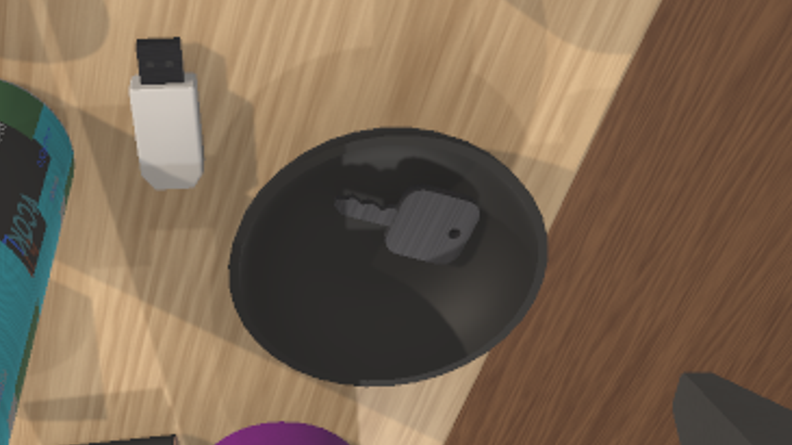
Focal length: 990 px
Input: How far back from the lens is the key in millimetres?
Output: 303 millimetres
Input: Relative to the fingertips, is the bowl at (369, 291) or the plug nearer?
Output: the plug
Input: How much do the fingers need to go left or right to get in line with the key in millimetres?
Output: 36 millimetres right
